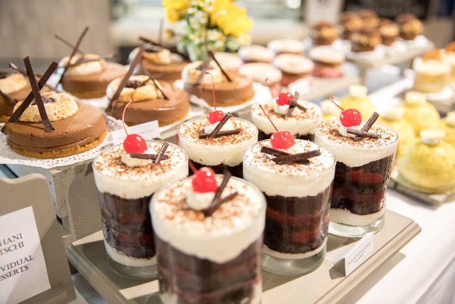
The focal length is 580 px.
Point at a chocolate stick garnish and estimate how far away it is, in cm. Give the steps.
Location: (37, 95)
Edge pixels: (25, 57), (49, 131)
Apparent size = √((49 − 25)² + (131 − 57)²) = 78 px
Physical size ≈ 6.5 cm
Distance = focal length × physical size ÷ apparent size = 580 × 6.5 ÷ 78 = 48.3 cm
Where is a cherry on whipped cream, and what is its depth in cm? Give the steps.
Location: (133, 138)
Edge pixels: (124, 106), (136, 152)
Apparent size = √((136 − 124)² + (152 − 106)²) = 48 px
Physical size ≈ 3.6 cm
Distance = focal length × physical size ÷ apparent size = 580 × 3.6 ÷ 48 = 43.5 cm
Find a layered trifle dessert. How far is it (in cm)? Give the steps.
Location: (133, 200)
Edge pixels: (122, 274), (143, 140)
Apparent size = √((143 − 122)² + (274 − 140)²) = 136 px
Physical size ≈ 10.1 cm
Distance = focal length × physical size ÷ apparent size = 580 × 10.1 ÷ 136 = 43.1 cm
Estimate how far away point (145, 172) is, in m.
0.421
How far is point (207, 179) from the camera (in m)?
0.384
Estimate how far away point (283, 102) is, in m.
0.527
